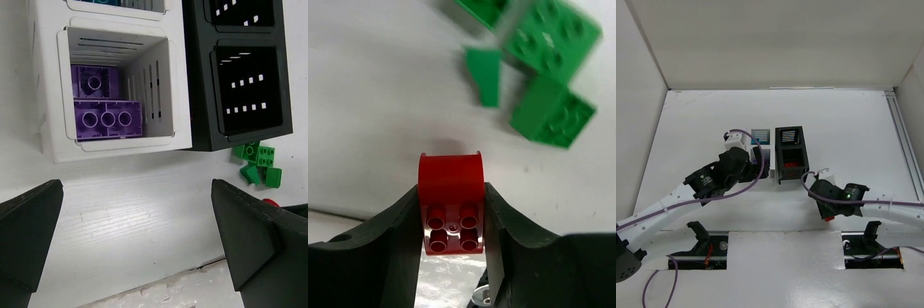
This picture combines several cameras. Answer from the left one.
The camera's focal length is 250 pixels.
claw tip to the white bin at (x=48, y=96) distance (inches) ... 3.0
